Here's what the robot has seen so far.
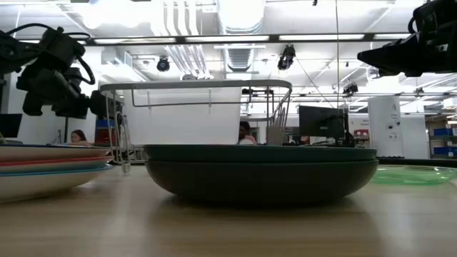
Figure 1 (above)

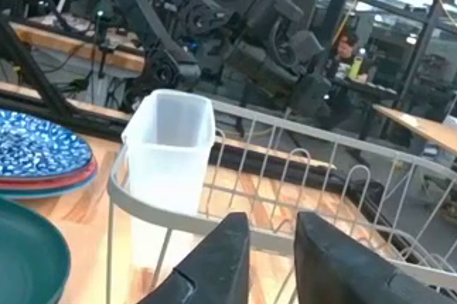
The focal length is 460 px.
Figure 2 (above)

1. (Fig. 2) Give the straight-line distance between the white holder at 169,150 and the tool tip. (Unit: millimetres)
Estimated at 212 mm.
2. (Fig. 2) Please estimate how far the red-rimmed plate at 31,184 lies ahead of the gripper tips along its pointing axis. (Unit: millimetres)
Approximately 311 mm.
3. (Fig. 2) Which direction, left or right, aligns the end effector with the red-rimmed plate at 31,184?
For the red-rimmed plate at 31,184, it's left.
